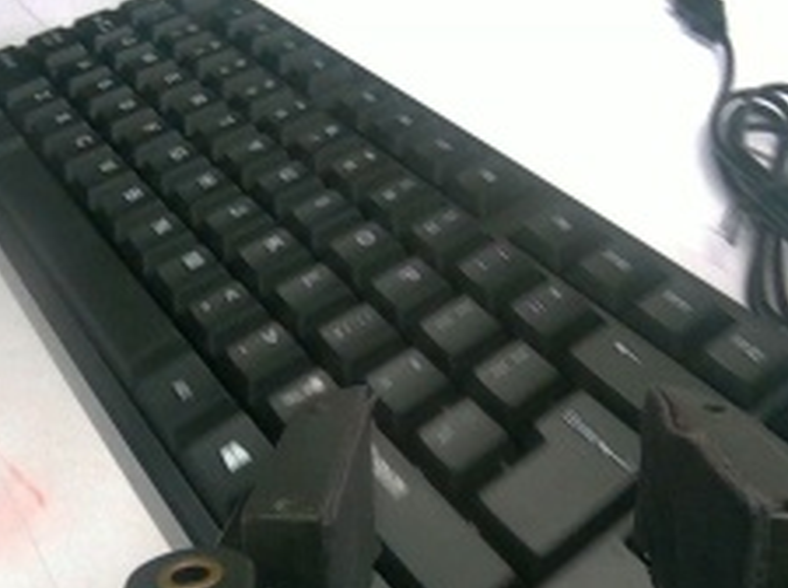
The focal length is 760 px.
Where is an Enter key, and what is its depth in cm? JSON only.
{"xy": [562, 491], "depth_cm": 14.5}
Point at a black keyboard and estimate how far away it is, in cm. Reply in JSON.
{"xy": [278, 243], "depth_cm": 19.5}
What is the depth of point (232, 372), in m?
0.172
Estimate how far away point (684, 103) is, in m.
0.268
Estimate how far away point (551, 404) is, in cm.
16.1
